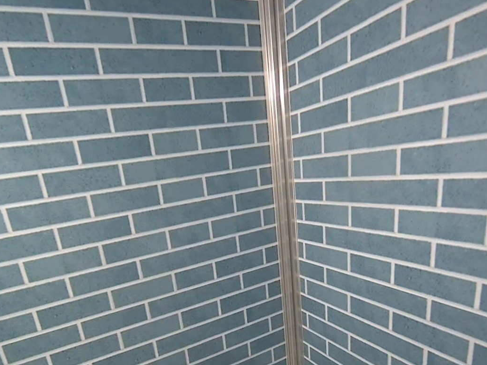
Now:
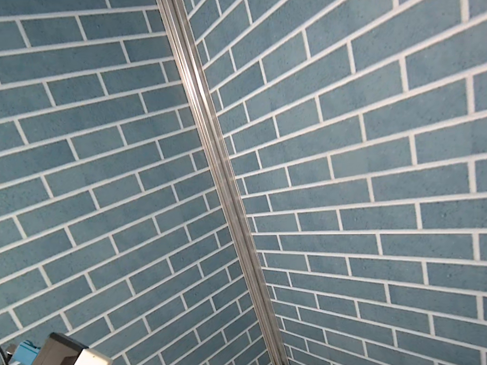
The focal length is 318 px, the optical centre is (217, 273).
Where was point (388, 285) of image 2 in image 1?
[427, 351]
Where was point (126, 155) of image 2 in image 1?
[198, 158]
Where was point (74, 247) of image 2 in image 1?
[133, 234]
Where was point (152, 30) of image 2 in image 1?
[249, 44]
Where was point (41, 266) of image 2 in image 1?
[101, 245]
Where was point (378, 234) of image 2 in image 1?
[430, 299]
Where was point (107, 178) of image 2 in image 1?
[176, 177]
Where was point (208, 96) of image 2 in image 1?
[287, 118]
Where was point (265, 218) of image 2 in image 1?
[316, 248]
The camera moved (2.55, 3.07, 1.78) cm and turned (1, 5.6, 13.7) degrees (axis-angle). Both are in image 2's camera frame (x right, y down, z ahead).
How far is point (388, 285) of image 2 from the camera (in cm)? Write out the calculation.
Same point in image 1: (427, 351)
Lens distortion: small, but non-square pixels can throw off triangulation
Estimated depth ≈ 51.1 cm
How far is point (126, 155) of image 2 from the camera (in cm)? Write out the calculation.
Same point in image 1: (198, 158)
Lens distortion: small, but non-square pixels can throw off triangulation
Estimated depth ≈ 57.9 cm
